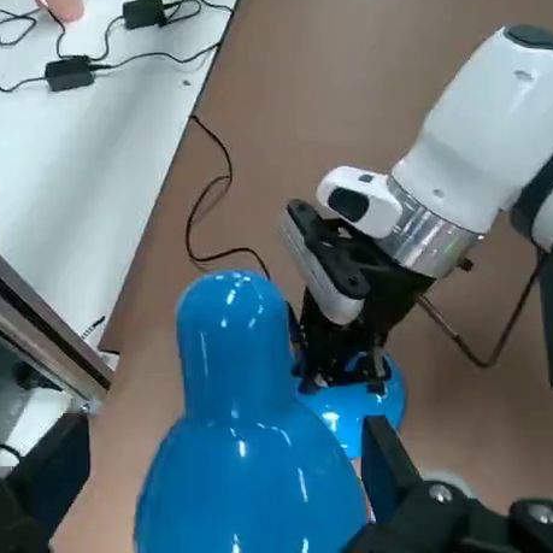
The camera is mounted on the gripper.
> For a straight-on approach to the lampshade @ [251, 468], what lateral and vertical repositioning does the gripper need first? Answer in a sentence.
The lateral and vertical move bringing the gripper in line with the lampshade @ [251, 468] is 0.7 cm right and 2.7 cm down.
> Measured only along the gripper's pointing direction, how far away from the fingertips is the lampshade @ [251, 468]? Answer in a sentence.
Counting only the direction the gripper points, the lampshade @ [251, 468] is ahead of the jaw tips by 1.7 cm.
